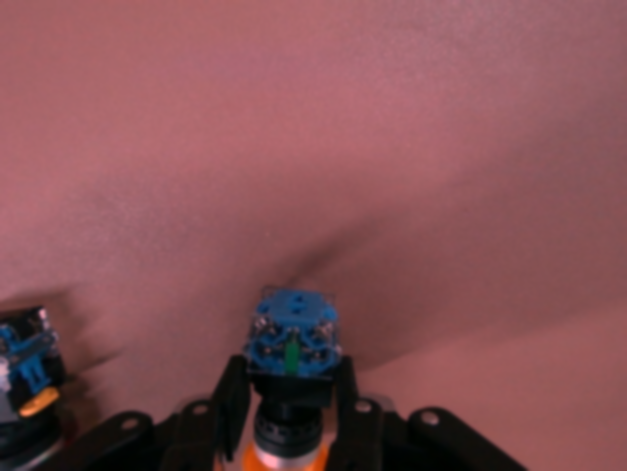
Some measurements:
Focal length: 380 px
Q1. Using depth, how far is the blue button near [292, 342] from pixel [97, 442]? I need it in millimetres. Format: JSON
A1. {"value_mm": 64}

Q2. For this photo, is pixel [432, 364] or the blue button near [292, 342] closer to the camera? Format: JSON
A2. {"value": "blue button near [292, 342]"}

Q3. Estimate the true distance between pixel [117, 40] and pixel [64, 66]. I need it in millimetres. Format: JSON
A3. {"value_mm": 24}

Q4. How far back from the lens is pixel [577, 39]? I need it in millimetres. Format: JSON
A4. {"value_mm": 136}

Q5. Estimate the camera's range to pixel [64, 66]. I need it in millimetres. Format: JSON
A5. {"value_mm": 145}

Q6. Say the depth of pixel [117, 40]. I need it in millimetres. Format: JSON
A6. {"value_mm": 142}

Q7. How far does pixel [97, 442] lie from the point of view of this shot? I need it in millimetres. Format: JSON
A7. {"value_mm": 100}

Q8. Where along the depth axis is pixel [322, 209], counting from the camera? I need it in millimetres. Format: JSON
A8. {"value_mm": 156}

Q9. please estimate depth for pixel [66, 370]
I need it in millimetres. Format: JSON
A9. {"value_mm": 179}

